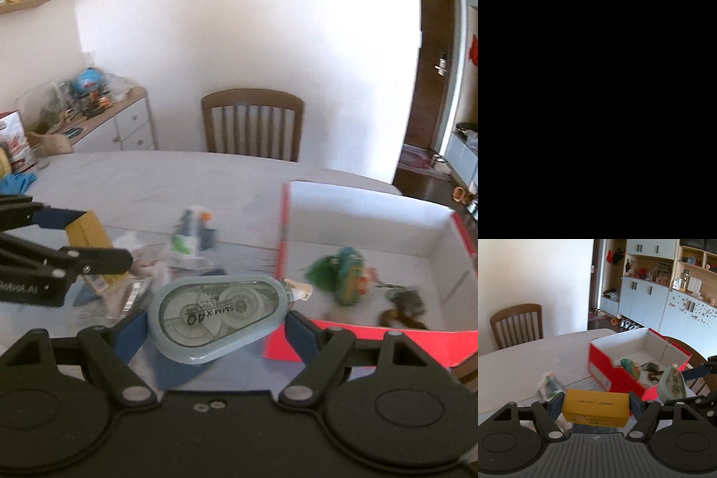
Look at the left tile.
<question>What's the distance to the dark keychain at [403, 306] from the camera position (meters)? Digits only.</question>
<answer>0.324</answer>
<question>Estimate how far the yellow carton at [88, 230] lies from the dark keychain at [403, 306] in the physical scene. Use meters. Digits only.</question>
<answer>0.383</answer>
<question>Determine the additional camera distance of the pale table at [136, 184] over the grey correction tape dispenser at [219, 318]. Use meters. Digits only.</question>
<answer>0.453</answer>
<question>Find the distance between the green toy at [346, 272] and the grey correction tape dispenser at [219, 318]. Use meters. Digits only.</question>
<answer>0.259</answer>
